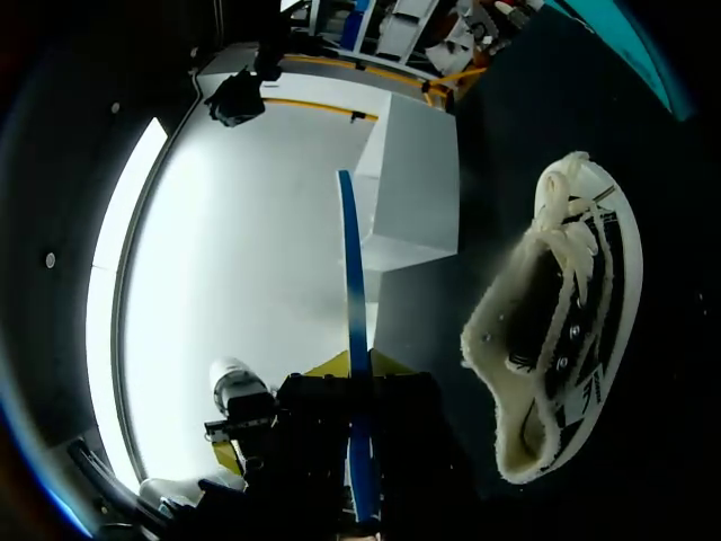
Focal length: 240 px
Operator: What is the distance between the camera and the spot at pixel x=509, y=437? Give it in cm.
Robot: That's 13.2 cm.
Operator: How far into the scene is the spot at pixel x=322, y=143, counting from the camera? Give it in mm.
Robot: Its depth is about 1625 mm.
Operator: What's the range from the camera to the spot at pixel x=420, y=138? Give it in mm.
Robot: It's 358 mm away.
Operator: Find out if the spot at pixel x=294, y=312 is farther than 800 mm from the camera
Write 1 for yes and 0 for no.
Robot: 1
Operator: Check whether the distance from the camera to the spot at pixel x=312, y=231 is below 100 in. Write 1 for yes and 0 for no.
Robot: 1
